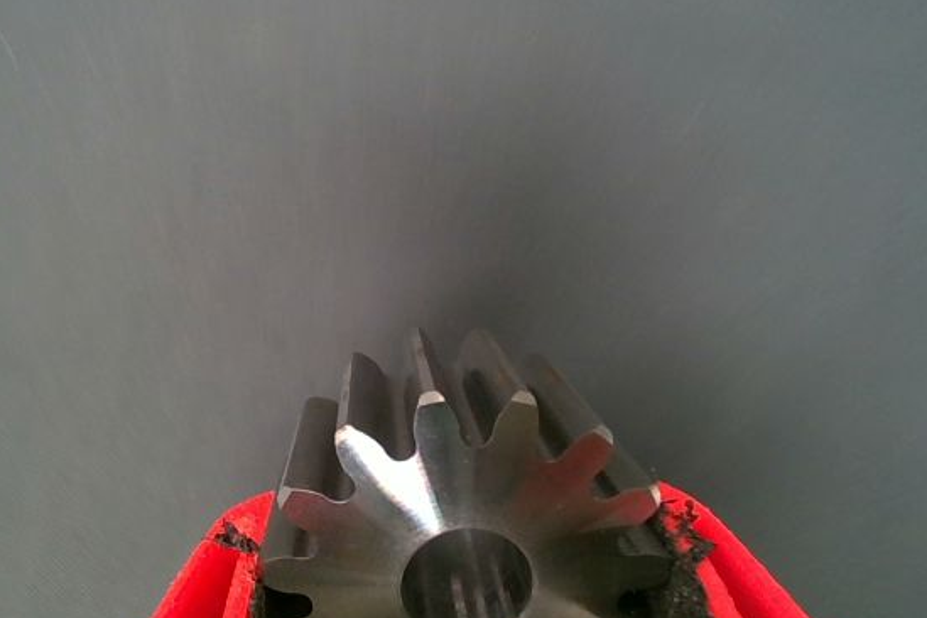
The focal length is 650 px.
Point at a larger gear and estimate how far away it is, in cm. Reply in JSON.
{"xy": [460, 534], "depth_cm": 8.1}
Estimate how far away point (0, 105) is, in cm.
13.1
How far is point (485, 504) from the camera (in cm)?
7.3
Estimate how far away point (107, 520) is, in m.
0.156
